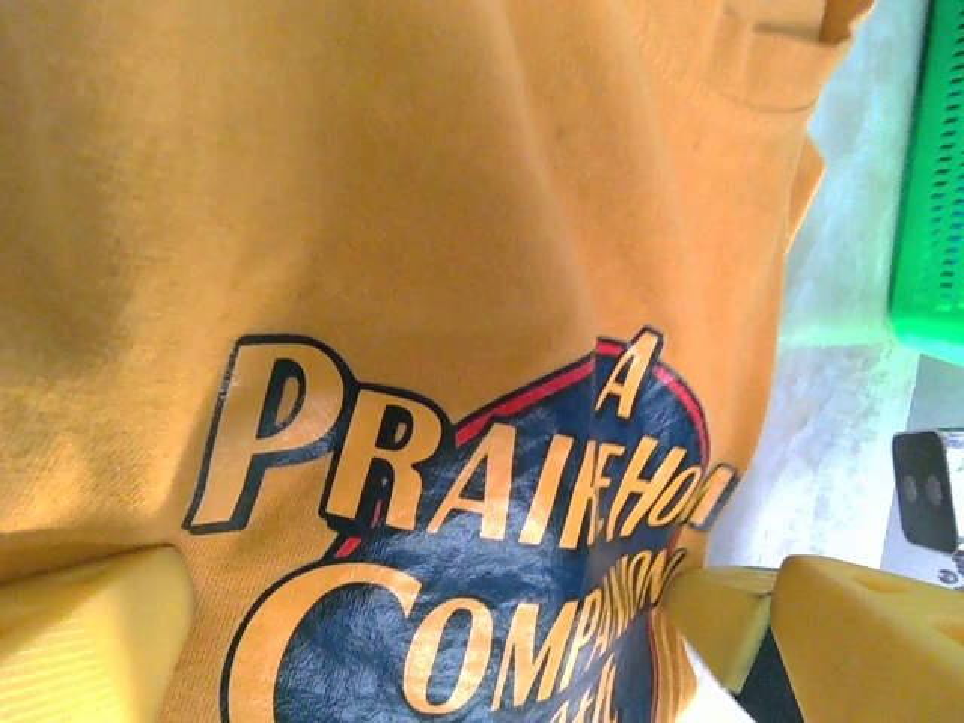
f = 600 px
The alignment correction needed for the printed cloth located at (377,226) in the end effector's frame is 1.7 cm left and 4.9 cm up.
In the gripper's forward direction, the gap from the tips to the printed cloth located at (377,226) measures 3.3 cm.
